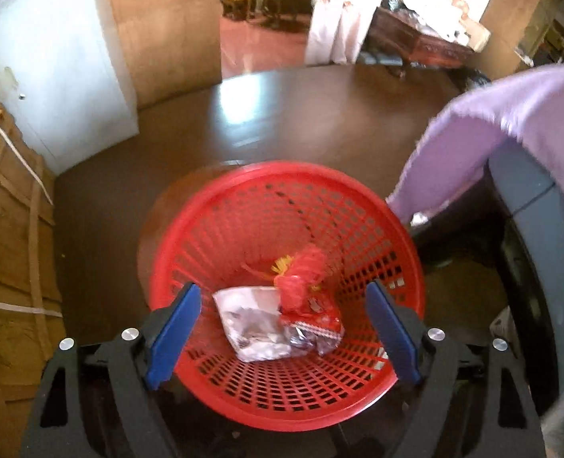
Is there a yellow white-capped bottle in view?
No.

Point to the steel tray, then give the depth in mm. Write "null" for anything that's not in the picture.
null

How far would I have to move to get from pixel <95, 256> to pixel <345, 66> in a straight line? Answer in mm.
approx 1760 millimetres

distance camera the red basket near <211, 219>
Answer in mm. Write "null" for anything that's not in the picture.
Approximately 202 millimetres.

